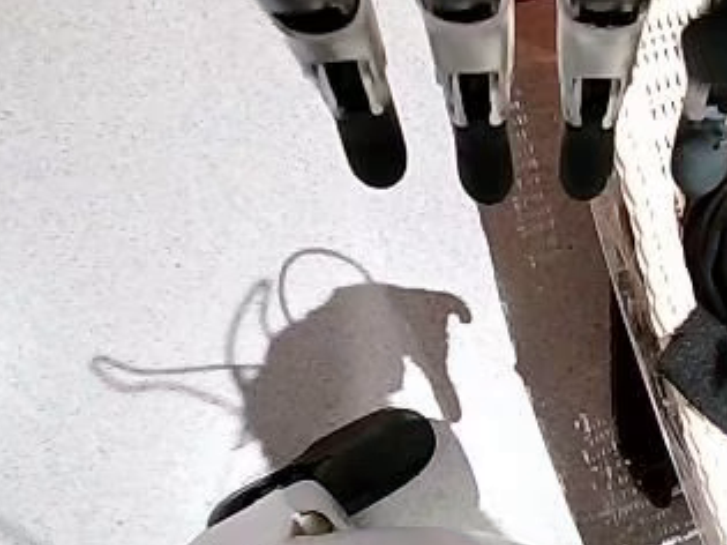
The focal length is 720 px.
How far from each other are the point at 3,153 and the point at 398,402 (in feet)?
1.222

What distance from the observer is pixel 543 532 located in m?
0.628

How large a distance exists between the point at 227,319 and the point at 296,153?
0.153 metres

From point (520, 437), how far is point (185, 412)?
0.291 metres

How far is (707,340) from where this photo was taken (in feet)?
1.099

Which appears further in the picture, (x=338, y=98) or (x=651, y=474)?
(x=651, y=474)

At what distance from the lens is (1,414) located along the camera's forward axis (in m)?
0.641

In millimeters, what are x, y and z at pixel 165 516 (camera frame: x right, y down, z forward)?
(-167, 208, 631)

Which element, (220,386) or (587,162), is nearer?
(587,162)

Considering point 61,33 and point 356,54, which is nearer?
point 356,54

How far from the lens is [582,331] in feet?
2.101

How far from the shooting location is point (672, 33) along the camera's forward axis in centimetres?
36.3

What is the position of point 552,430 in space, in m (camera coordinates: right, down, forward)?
(0.172, 0.144, 0.634)

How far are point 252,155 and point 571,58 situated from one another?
512 mm

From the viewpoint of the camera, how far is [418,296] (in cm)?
64.4

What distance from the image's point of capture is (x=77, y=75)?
0.670 meters

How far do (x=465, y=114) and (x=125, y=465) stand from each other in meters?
0.544

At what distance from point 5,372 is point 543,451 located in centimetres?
45.4

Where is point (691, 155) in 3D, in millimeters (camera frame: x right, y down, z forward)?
(80, -29, 173)

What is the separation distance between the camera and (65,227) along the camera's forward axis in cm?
65.6

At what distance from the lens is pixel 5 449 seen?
638mm
